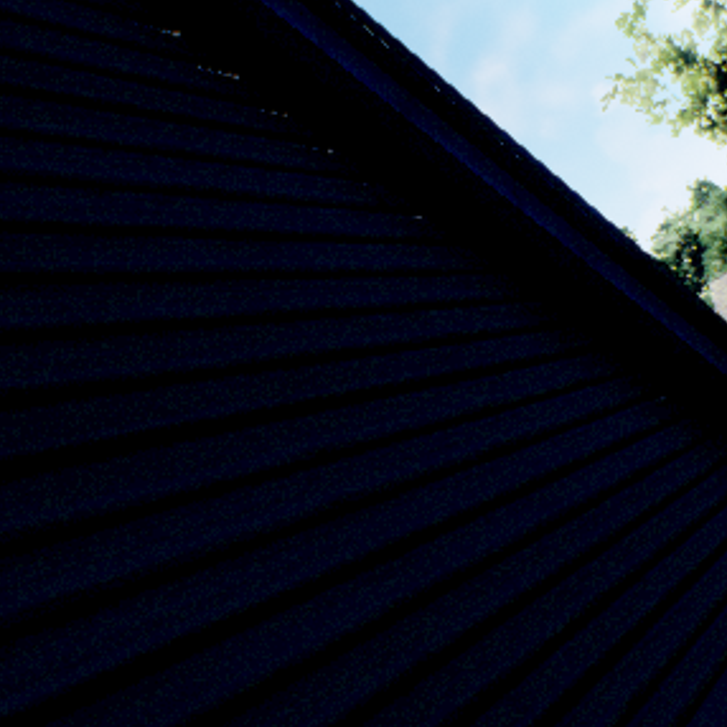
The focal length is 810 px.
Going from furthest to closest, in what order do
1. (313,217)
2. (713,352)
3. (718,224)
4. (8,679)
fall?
(718,224), (713,352), (313,217), (8,679)

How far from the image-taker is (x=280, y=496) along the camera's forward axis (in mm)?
2262

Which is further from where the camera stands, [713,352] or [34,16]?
[713,352]

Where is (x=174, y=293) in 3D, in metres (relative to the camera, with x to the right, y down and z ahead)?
(-0.53, -0.21, 2.38)

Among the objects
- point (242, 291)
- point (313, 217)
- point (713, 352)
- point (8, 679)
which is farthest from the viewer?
point (713, 352)

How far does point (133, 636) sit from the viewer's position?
1.83m

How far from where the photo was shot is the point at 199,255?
2.53m

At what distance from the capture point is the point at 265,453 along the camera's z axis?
2.30 meters

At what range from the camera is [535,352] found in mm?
3600

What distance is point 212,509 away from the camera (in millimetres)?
2103

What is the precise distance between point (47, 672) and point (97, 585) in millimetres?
193

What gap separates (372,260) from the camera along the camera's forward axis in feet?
10.3

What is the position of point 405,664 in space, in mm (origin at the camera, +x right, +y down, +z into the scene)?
(124, 787, 2245)

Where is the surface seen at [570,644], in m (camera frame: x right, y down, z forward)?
(0.70, 0.92, 2.73)

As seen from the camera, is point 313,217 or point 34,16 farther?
point 313,217

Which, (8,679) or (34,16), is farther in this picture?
(34,16)

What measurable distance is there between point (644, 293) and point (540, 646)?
182 cm

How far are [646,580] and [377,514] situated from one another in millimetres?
1398

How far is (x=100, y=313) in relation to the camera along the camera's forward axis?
2.19m

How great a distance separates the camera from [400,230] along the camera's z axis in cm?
338

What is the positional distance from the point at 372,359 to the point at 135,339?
87cm

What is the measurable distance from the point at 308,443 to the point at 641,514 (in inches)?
69.5

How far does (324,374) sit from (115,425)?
745mm
